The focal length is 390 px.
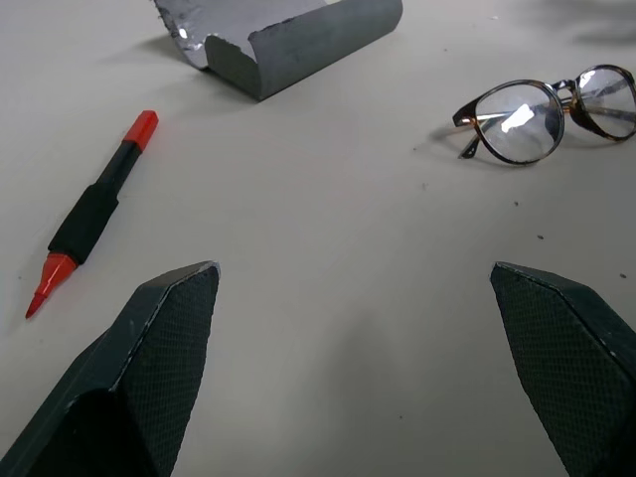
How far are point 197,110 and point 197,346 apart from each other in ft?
0.632

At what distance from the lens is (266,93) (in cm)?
24.9

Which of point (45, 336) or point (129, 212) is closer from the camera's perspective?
point (45, 336)

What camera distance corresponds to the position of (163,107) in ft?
0.796

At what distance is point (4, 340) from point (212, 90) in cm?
18.2

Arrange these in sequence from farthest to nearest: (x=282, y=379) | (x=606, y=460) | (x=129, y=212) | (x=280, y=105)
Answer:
(x=280, y=105), (x=129, y=212), (x=282, y=379), (x=606, y=460)

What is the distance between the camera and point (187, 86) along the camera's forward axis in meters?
0.258

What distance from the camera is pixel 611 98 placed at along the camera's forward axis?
0.753ft

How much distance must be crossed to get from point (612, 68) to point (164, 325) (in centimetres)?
28.8

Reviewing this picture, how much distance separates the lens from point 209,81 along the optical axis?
0.865 feet

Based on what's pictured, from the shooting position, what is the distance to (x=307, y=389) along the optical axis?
13.2 centimetres

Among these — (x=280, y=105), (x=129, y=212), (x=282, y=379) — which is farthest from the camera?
(x=280, y=105)

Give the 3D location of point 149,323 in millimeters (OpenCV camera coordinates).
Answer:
(-28, 14, 65)

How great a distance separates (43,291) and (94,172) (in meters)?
0.077

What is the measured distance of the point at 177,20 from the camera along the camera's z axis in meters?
0.278

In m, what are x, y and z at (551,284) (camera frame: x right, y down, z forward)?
(0.046, 0.009, 0.078)

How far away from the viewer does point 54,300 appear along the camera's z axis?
0.513 feet

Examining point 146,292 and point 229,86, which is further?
point 229,86

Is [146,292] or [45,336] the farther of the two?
[45,336]

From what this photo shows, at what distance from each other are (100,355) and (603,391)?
3.12 inches

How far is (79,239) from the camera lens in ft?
0.550

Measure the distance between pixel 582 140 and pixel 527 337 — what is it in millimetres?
191

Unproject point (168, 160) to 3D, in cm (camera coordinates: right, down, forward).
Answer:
(-8.1, -4.3, 21.1)
